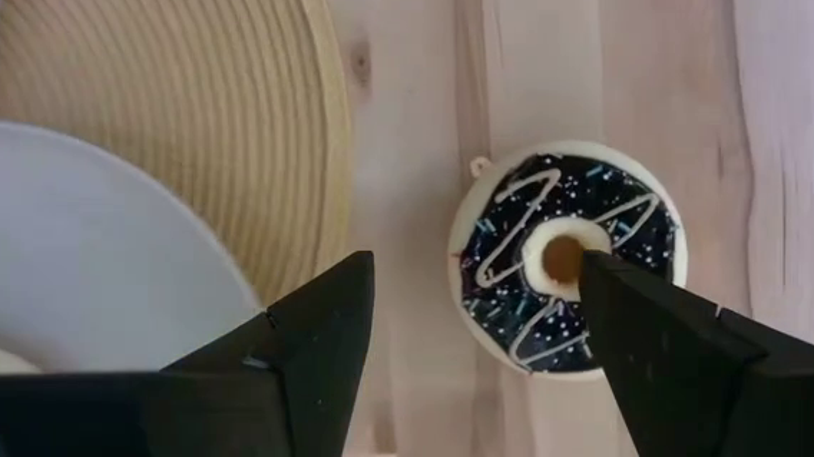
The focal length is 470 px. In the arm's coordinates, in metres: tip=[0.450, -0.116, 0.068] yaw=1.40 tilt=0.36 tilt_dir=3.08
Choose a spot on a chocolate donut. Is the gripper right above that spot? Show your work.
Chocolate donut: pixel (568, 260)
Where the gripper would land: (482, 256)
Error right in the picture ≈ 0.030 m
Error up in the picture ≈ -0.002 m
Picture right, in the arm's axes = (cos(yaw), sin(yaw)) = (cos(1.40), sin(1.40)) = (0.170, 0.985)
Picture up, in the arm's axes = (-sin(yaw), cos(yaw)) = (-0.985, 0.170)
Move = error right × picture right + error up × picture up = 0.030 × (0.170, 0.985) + (-0.002) × (-0.985, 0.170) = (0.007, 0.029) m
Goal = tip + move = (0.450, -0.116) + (0.007, 0.029) = (0.457, -0.087) m
Length of the move = √(0.007² + 0.029²) = 0.030 m
Lined up (within 0.02 m)? 0.030 ≥ 0.02, so no
